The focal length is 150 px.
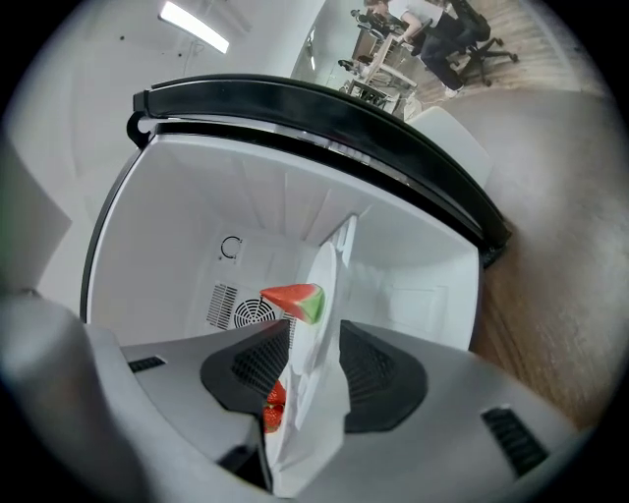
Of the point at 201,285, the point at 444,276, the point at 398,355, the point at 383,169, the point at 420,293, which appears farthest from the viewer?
the point at 201,285

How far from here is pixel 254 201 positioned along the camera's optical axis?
182 mm

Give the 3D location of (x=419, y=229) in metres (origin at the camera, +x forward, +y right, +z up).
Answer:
(0.141, 0.113, 0.023)

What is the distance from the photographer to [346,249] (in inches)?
5.76

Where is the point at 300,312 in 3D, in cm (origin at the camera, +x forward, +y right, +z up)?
(12.7, -1.3, -5.6)

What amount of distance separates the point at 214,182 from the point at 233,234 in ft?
0.507

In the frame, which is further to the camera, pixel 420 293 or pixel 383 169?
pixel 420 293

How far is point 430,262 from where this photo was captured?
0.201 m

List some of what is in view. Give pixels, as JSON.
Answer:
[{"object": "white plate", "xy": [316, 334]}]

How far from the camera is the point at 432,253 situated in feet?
0.583

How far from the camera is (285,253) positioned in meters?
0.302

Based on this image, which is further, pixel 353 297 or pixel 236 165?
pixel 353 297

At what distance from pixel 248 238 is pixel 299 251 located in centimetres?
11.1

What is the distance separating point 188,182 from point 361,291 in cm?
36.3

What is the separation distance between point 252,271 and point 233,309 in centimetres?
8.7

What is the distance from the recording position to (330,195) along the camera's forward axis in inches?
5.32

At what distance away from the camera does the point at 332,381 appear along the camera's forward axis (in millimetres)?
270

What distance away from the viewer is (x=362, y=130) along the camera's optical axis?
0.288ft
